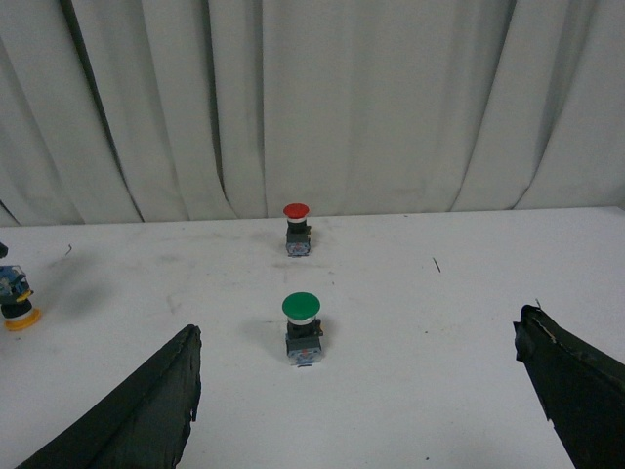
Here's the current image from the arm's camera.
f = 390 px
quick check: pixel (81,399) or pixel (27,42) closer to cam?
pixel (81,399)
Report the depth value at pixel (526,276).
54.8 centimetres
Is pixel (333,110) nearer to the point the photo was taken from than pixel (362,323)? (Y/N)
N
Say the depth of pixel (62,307).
51.6 centimetres
I want to know how far pixel (339,208) is from the camera.
69.6 centimetres
